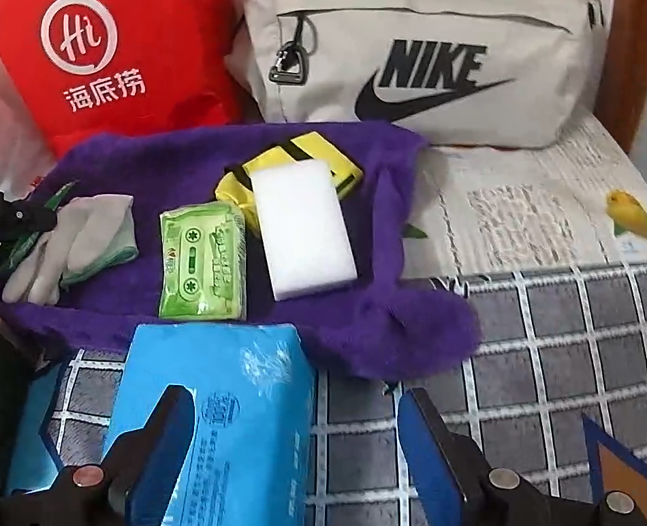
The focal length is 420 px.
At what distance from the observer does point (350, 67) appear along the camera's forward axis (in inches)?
12.41

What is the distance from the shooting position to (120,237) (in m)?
0.304

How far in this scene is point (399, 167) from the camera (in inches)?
11.40

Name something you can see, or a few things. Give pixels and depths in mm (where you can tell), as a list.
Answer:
- towel [356, 315]: 222 mm
- white sponge [305, 227]: 247 mm
- blue tissue pack [233, 492]: 142 mm
- red paper bag [111, 50]: 308 mm
- yellow pouch [336, 159]
- green wipes pack [203, 261]: 245 mm

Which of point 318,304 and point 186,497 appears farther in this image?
point 318,304

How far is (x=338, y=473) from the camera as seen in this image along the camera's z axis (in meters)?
0.195

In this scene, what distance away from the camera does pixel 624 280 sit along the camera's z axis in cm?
22.8

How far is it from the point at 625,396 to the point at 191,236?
287 mm

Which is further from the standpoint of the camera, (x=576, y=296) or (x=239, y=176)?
(x=239, y=176)

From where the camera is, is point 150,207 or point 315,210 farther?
point 150,207

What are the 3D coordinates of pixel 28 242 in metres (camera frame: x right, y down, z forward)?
(-0.226, -0.019, 0.265)

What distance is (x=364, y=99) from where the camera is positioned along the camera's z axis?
32.8cm

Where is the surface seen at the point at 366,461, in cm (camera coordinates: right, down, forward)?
(2.3, 10.1, 19.7)

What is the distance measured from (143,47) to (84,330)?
0.246m

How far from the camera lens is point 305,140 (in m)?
0.334

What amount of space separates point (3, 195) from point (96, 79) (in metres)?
0.169

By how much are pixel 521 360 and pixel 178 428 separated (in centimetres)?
19.6

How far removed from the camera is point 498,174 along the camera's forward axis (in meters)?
0.334
